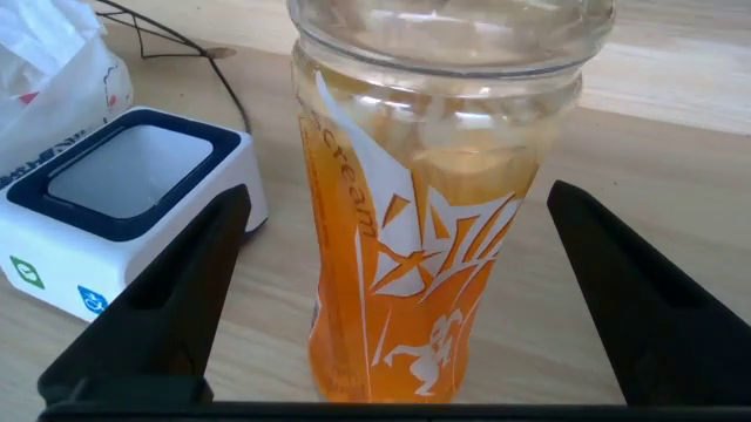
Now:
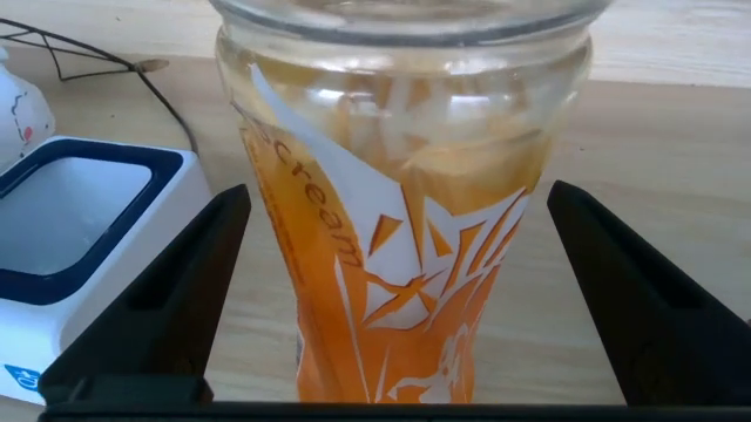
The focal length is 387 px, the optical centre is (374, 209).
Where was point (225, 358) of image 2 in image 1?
[249, 317]
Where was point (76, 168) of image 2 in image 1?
[153, 135]
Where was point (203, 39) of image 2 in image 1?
[271, 34]
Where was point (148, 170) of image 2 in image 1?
[210, 145]
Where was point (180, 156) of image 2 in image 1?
[238, 136]
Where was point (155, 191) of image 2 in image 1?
[214, 163]
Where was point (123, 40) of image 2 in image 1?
[200, 27]
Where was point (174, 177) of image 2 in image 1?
[231, 153]
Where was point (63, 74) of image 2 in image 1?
[145, 52]
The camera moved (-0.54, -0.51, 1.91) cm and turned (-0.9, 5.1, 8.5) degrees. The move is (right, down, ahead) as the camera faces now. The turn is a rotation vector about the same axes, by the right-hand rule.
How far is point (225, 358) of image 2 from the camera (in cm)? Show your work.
Match in image 1: (249, 317)
Lens distortion: small
Corrected for the turn = (249, 317) rotated by (0.9, -5.1, -8.5) degrees = (228, 334)
Shift in y = 334 - 358 = -24 px
Pixels from centre = 334 - 209 = 125 px
Depth = (focal length * move down - pixels from centre * move ahead) / shift = (387 * (-0.51) - 125 * 1.91) / (-24) = (-197.37 - 238.75) / (-24) = -436.12 / (-24) = 18.2 cm
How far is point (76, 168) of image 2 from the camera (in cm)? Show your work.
Match in image 1: (153, 135)
Lens distortion: small
Corrected for the turn = (153, 135) rotated by (0.9, -5.1, -8.5) degrees = (94, 162)
Shift in x = 94 - 76 = 18 px
Pixels from centre = 94 - 374 = -280 px
Depth = (focal length * move right - pixels from centre * move ahead) / shift = (387 * (-0.54) - (-280) * 1.91) / 18 = (-208.98 - (-534.8)) / 18 = 325.82 / 18 = 18.1 cm
